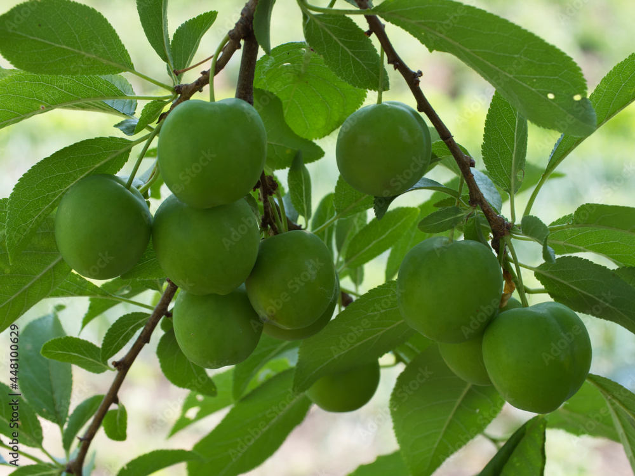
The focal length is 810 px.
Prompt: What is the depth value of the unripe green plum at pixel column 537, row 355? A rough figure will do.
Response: 24cm from the camera.

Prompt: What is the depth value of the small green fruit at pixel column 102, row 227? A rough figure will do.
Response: 24cm from the camera.

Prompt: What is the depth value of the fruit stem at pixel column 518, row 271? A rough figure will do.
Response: 27cm from the camera.

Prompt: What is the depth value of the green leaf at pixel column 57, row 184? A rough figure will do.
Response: 26cm from the camera.

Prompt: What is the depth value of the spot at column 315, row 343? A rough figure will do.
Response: 29cm from the camera.

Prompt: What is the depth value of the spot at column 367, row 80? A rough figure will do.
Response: 27cm from the camera.

